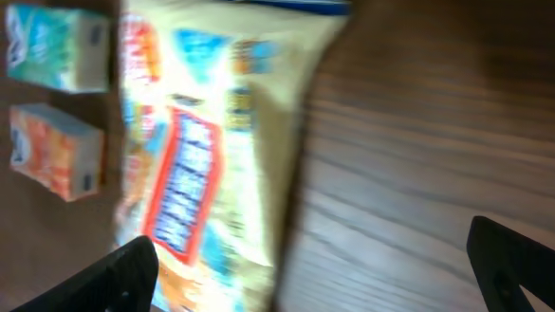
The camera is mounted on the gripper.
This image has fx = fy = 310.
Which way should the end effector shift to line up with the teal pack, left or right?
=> Left
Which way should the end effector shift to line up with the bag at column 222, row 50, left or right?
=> Left
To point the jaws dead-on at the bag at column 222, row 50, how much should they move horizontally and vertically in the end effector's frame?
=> Left: 3.4 cm, up: 5.1 cm
